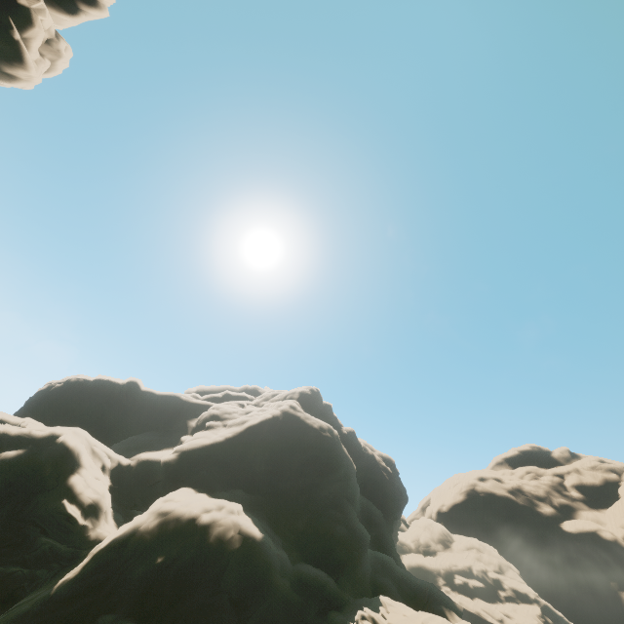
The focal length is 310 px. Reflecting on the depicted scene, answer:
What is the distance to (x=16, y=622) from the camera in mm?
16094

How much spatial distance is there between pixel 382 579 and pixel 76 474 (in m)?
31.6

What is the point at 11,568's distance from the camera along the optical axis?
21281mm

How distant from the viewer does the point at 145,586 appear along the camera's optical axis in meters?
18.1

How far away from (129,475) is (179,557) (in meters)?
15.7

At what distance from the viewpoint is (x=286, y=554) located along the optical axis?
26.0m

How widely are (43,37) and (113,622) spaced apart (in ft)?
122

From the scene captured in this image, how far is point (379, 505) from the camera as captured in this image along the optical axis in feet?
170

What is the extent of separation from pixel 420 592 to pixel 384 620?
24987 millimetres

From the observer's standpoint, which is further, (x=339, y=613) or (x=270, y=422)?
(x=270, y=422)

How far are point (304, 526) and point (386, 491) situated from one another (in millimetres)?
27803

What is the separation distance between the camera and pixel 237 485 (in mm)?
33594

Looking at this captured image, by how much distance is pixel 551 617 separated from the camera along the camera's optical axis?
57.0 m

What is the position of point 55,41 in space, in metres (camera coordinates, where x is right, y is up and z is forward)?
(-19.36, 20.39, 23.52)

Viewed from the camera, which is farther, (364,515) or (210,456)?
(364,515)

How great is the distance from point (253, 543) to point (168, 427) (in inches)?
1084

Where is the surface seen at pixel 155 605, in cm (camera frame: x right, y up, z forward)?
(-893, -1677, 1780)

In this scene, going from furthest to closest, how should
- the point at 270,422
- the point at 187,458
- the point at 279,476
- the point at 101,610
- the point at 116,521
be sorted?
the point at 270,422 > the point at 279,476 > the point at 187,458 > the point at 116,521 > the point at 101,610

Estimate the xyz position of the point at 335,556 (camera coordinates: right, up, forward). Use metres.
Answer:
(2.25, -22.97, 29.34)

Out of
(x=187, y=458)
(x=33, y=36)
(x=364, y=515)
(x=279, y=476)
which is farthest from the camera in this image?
(x=364, y=515)

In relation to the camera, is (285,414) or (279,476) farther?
(285,414)

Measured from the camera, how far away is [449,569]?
2680 inches

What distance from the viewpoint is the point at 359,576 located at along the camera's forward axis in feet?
101
